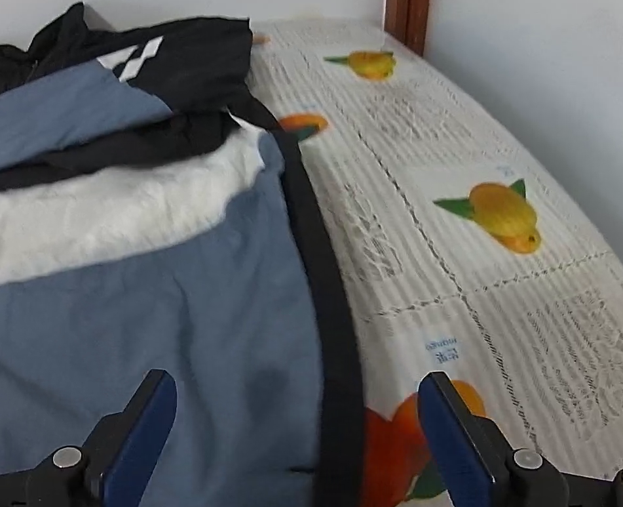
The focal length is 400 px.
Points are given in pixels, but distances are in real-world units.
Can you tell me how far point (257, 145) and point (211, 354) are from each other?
0.145 m

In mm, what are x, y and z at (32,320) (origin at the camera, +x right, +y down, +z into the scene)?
(-146, 34, 174)

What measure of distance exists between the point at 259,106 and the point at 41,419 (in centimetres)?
25.2

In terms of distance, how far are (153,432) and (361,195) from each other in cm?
20.2

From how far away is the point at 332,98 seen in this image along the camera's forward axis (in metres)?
0.351

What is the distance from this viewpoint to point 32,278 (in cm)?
19.3

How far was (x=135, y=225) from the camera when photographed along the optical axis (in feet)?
0.763

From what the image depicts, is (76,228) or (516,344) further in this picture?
(76,228)

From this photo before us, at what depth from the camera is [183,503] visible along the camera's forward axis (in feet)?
0.407

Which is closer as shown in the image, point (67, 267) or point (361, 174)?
point (67, 267)

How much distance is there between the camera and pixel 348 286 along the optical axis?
8.31 inches

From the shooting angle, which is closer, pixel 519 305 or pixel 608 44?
pixel 519 305

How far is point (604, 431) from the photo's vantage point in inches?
6.06

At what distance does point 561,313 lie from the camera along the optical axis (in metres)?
0.201

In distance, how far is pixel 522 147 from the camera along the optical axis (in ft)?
1.039

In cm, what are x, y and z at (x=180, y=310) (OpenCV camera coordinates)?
(-6.5, 2.8, 19.2)

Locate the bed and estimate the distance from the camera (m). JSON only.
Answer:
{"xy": [518, 284], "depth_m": 0.213}

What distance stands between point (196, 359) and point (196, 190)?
122mm
